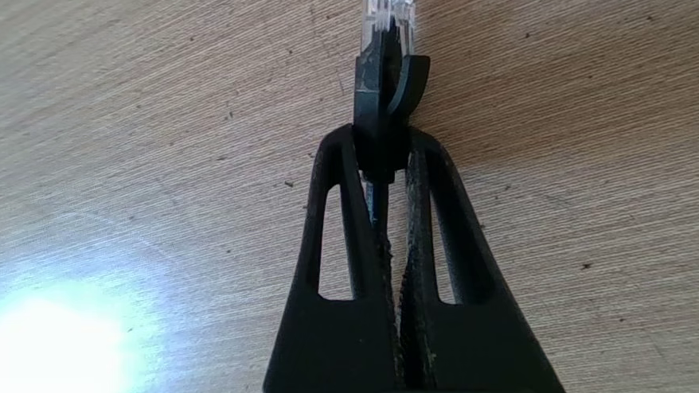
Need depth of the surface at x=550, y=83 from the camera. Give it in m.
It's roughly 0.112 m from the lens.
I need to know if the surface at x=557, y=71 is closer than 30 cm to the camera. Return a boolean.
true
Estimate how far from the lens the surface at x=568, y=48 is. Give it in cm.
10.9 cm.
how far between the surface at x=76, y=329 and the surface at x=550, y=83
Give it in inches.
Straight line: 7.1 in.
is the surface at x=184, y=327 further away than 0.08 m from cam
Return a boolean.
true
